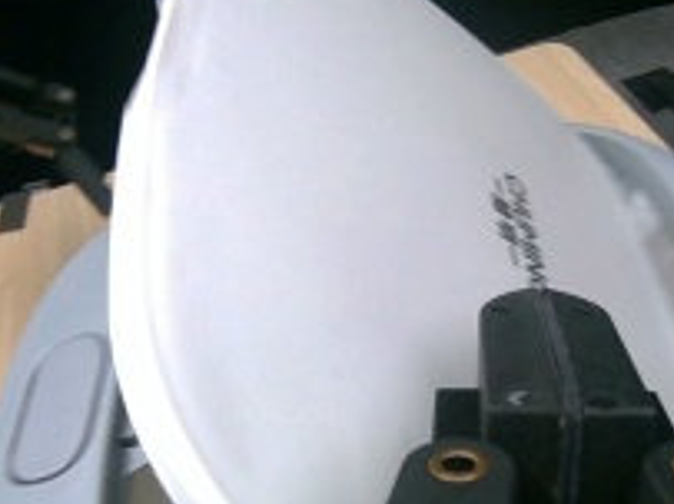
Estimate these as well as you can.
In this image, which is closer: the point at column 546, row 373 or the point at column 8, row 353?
The point at column 546, row 373.
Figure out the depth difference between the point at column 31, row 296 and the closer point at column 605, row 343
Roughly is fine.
Estimated 49 cm.
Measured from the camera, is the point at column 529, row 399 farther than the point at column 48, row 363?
nope
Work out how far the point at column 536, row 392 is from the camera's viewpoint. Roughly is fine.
8 cm from the camera.
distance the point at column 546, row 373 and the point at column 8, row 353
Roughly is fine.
The distance is about 53 cm.
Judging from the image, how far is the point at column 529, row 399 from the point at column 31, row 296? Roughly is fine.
Around 56 cm.
